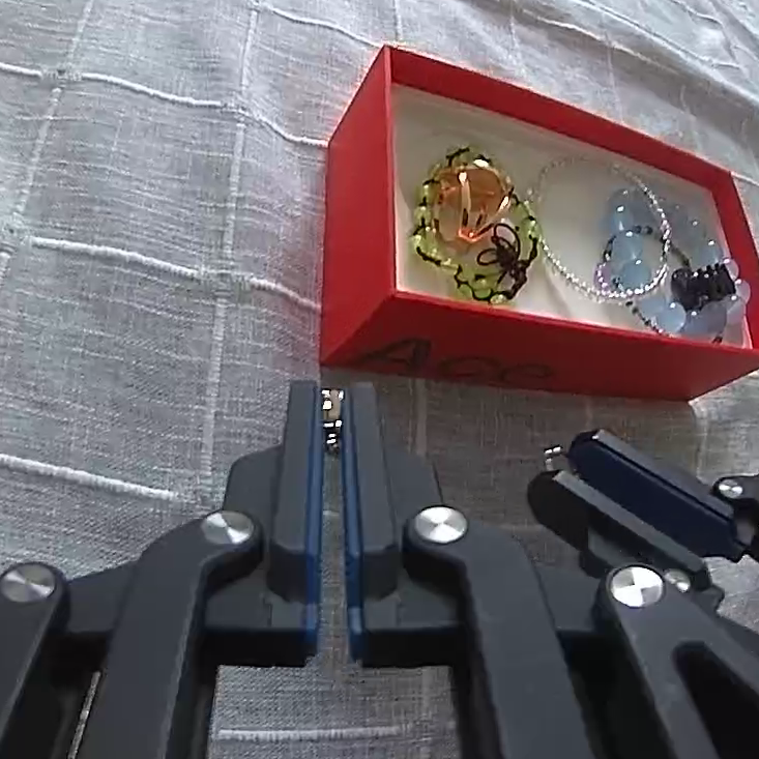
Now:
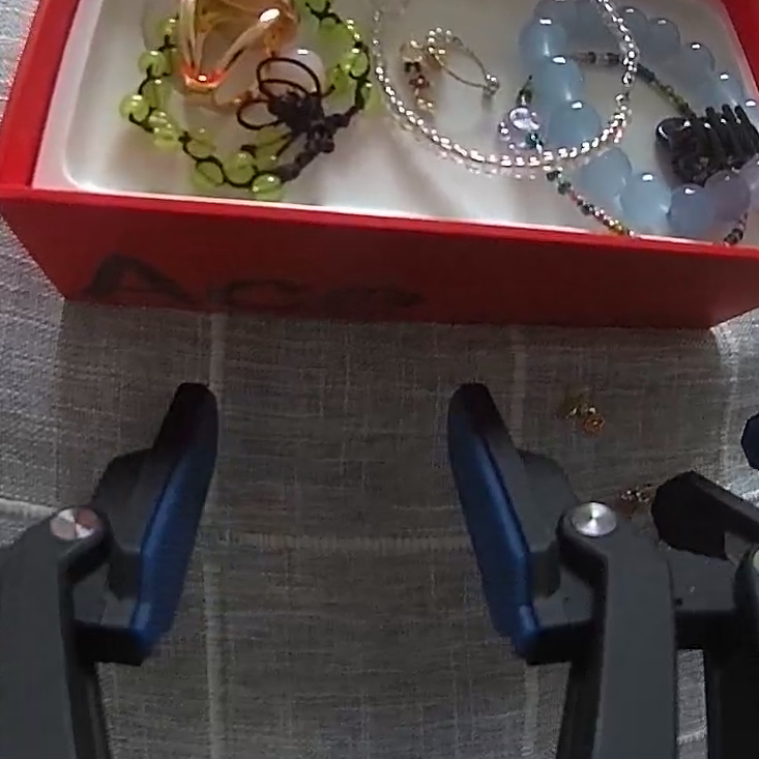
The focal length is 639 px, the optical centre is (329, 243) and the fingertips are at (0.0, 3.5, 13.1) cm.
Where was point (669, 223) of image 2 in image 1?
[683, 332]
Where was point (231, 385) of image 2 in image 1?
[430, 426]
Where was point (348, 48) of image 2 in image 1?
[526, 219]
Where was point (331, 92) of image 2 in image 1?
[520, 246]
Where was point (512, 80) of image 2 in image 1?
[599, 242]
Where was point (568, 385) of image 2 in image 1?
[613, 432]
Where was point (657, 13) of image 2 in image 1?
[674, 201]
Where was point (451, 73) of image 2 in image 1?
[571, 236]
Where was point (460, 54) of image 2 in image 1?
[574, 224]
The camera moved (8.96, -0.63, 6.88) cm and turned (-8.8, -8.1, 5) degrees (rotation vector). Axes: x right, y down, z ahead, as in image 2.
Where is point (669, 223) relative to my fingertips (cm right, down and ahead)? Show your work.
Match in image 1: (683, 332)
Lens distortion: too large to triangulate
Estimated depth ≈ 12.4 cm
Right of the camera ≈ 7.4 cm
Down from the camera ≈ -0.4 cm
Offset = (right, down, depth) - fingertips = (7.4, -0.4, 12.4) - (0.0, 3.5, 13.1) = (7.4, -3.9, -0.7) cm
Between the fingers? no
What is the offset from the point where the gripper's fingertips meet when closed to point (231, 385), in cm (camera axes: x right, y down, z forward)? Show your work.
Match in image 1: (430, 426)
Lens distortion: small
Corrected for the turn = (430, 426) rotated by (8.8, 8.1, -5) degrees = (532, 314)
Disparity in x = 532 - 231 = 301 px
Pixels from centre = 532 - 329 = 203 px
Depth = (focal length * move right - pixels from centre * move ahead) / disparity = (639 * 8.96 - 203 * 6.88) / 301 = (5725.44 - 1396.64) / 301 = 4328.8 / 301 = 14.4 cm
Right of the camera = (x - centre x) * depth / focal length = (231 - 329) * 14.4 / 639 = -2.2 cm
Down from the camera = (y - centre y) * depth / focal length = (385 - 243) * 14.4 / 639 = 3.2 cm
Offset = (right, down, depth) - fingertips = (-2.2, 3.2, 14.4) - (0.0, 3.5, 13.1) = (-2.2, -0.3, 1.3) cm
Between the fingers? maybe
